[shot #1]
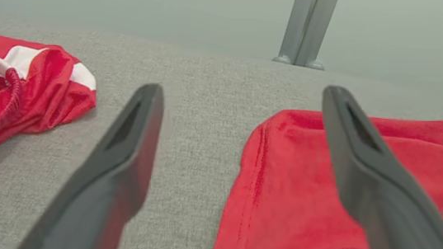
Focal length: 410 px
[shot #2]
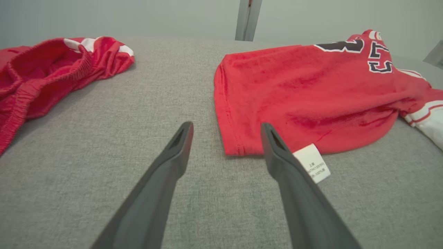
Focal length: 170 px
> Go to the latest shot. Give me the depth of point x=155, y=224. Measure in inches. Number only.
2.4
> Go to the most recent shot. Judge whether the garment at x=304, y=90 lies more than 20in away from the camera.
no
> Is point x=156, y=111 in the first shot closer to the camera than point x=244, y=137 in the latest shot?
yes
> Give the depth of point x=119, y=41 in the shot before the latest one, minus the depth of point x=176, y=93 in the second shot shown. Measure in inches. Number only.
8.4
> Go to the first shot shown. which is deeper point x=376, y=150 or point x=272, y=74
point x=272, y=74
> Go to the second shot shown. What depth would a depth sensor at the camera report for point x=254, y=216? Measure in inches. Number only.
5.1
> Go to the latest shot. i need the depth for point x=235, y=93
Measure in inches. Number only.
8.1
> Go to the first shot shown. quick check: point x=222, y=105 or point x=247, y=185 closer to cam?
point x=247, y=185
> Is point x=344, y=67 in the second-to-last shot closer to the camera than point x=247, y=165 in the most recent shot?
no
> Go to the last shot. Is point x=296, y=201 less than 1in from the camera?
no
